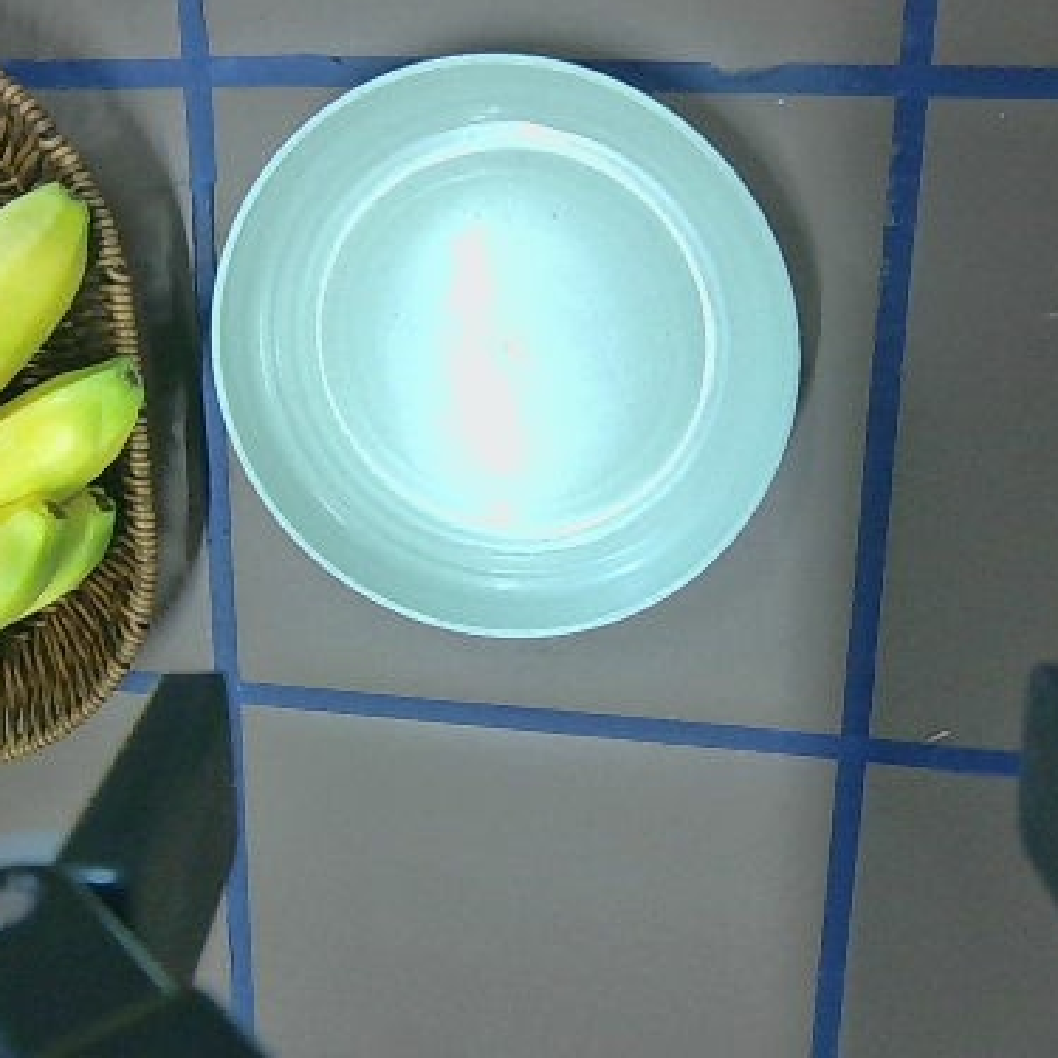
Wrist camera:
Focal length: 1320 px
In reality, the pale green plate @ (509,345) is 19.7 centimeters wide.
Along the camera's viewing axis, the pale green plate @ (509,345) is 45.3 centimeters out.
